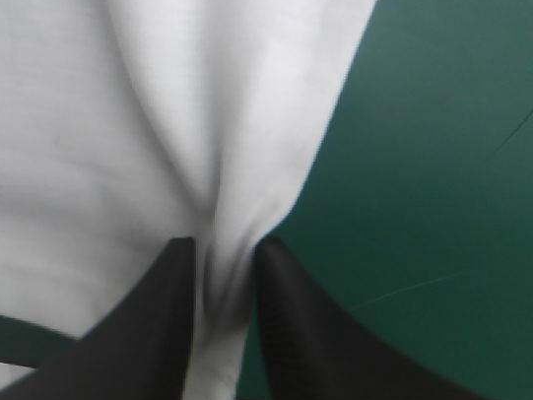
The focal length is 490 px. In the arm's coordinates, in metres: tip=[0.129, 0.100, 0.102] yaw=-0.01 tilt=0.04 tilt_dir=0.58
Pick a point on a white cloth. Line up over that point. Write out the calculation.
White cloth: at (117, 93)
Going straight down, the gripper lands at: (221, 256)
Gap right in the image ≈ -0.028 m
Gap up in the image ≈ 0.040 m
Image right, in the arm's axes = (cos(yaw), sin(yaw)) = (cos(-0.01), sin(-0.01)) = (1.000, -0.010)
Image up, in the arm's axes = (-sin(yaw), cos(yaw)) = (0.010, 1.000)
Move = gap right × image right + gap up × image up = -0.028 × (1.000, -0.010) + 0.040 × (0.010, 1.000) = (-0.028, 0.040) m
Target = tip + move = (0.129, 0.100) + (-0.028, 0.040) = (0.101, 0.140) m
Length of the move = √((-0.028)² + 0.040²) = 0.049 m
Lined up before moving (within 0.02 m)? 0.049 ≥ 0.02, so no
